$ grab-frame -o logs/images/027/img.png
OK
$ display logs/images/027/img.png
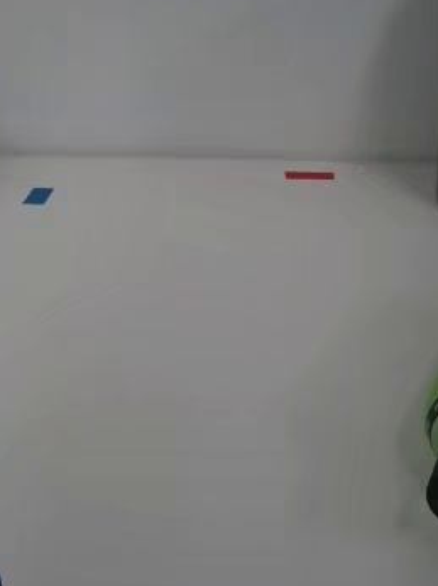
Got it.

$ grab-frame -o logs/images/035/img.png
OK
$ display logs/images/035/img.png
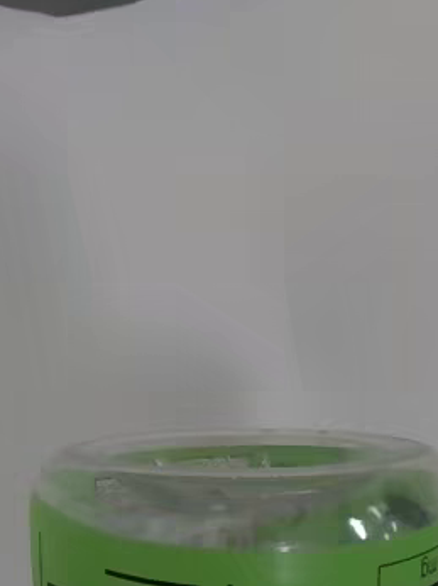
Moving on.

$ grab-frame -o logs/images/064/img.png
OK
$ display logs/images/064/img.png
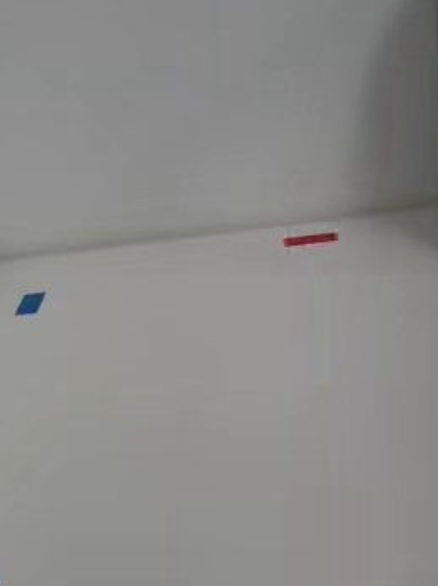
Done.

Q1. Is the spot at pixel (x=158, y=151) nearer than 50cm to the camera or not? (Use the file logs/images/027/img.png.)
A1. No

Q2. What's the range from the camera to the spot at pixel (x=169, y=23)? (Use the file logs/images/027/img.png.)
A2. 62.7cm

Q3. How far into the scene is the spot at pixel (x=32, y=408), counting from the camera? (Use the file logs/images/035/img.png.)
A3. 20.6cm

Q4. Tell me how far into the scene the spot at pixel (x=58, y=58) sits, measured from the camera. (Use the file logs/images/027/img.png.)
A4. 65.0cm

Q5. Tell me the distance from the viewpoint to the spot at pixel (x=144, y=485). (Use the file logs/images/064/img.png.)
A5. 34.6cm

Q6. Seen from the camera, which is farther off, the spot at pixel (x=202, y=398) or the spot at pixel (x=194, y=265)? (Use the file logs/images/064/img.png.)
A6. The spot at pixel (x=194, y=265)

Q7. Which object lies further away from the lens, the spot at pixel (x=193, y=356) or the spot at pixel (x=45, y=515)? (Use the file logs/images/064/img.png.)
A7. The spot at pixel (x=193, y=356)

